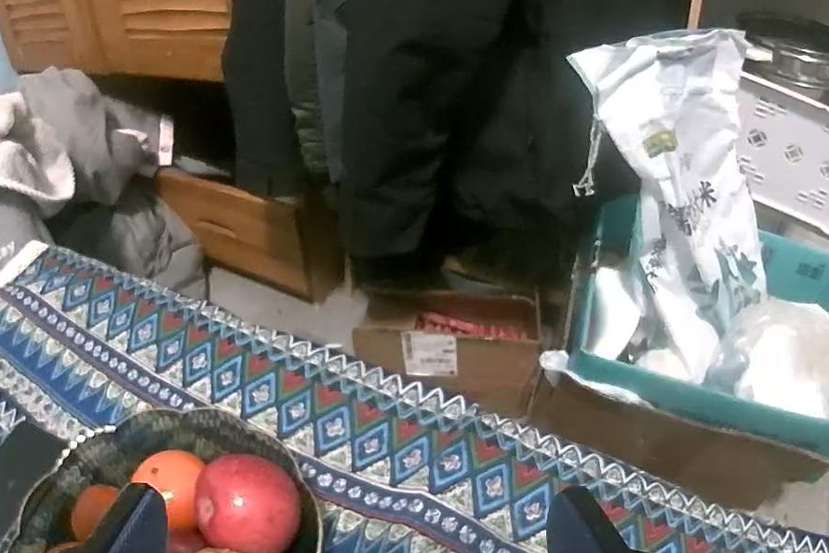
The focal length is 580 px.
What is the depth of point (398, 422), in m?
0.448
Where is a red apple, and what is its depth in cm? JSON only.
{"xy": [248, 506], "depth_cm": 35.0}
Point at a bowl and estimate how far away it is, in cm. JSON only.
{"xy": [188, 420], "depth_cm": 43.1}
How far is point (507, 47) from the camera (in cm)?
52.5
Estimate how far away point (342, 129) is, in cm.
58.3
